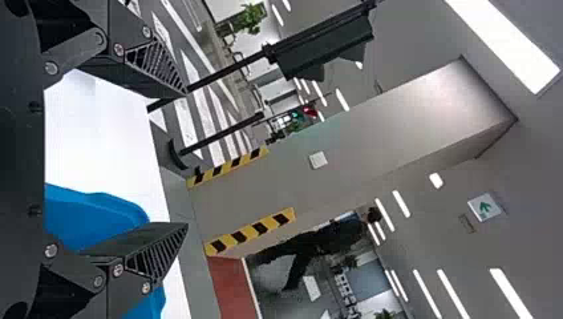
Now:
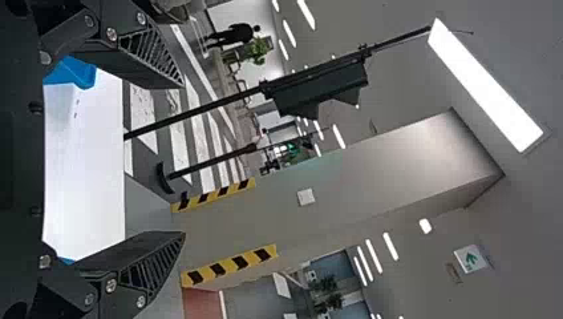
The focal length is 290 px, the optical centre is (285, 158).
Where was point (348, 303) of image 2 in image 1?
[363, 263]
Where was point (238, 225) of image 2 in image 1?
[254, 193]
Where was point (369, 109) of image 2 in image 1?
[373, 68]
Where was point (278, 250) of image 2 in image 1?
[295, 213]
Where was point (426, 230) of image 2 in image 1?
[437, 185]
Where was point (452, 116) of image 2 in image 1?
[461, 64]
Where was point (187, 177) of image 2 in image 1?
[198, 152]
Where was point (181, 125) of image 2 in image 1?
[185, 102]
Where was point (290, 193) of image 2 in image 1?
[302, 158]
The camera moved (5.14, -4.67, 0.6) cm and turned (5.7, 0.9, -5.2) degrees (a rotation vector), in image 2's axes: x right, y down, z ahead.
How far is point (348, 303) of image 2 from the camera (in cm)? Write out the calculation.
In image 1: (363, 263)
Lens distortion: small
Without the rotation = (363, 263) rotated by (-5.7, -0.9, 5.2) degrees = (350, 303)
Parallax in x = 350 - 348 = 2 px, too small to triangulate
Depth by eye: about 916.1 cm
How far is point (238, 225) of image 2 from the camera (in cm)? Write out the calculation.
In image 1: (254, 193)
Lens distortion: small
Without the rotation = (254, 193) rotated by (-5.7, -0.9, 5.2) degrees = (244, 220)
Parallax in x = 244 - 238 = 6 px, too small to triangulate
Depth by eye: about 240.9 cm
